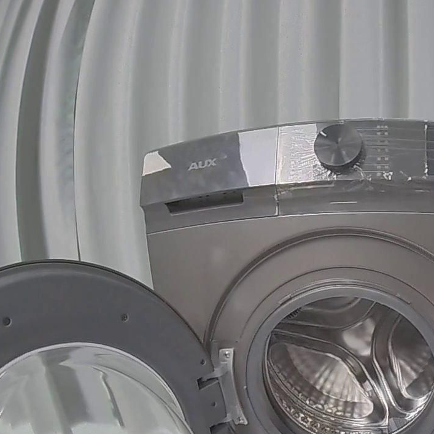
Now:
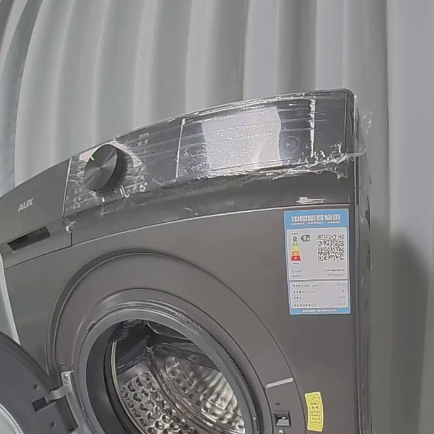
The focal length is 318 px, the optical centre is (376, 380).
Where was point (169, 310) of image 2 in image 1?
[387, 290]
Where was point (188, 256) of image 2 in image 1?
[422, 245]
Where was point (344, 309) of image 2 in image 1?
out of view
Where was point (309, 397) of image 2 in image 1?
out of view
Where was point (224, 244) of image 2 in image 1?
out of view
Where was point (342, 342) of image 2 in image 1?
out of view
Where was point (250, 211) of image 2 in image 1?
out of view
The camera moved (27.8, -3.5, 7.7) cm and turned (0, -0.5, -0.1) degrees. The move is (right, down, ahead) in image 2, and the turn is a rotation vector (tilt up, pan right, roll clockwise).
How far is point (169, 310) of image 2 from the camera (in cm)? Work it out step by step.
Same point in image 1: (387, 290)
Lens distortion: too large to triangulate
Depth by eye ≈ 34.7 cm
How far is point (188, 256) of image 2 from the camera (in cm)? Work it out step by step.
Same point in image 1: (422, 245)
Lens distortion: too large to triangulate
Depth by eye ≈ 31.6 cm
